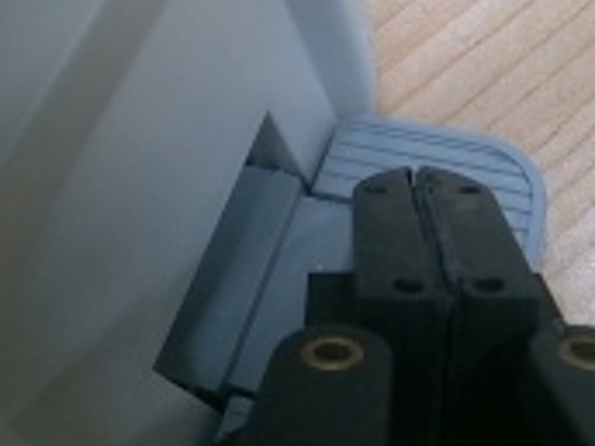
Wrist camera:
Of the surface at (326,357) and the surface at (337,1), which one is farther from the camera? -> the surface at (337,1)
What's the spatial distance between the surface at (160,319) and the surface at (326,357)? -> around 1.2 in
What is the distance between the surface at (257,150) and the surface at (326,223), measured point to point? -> around 0.6 in
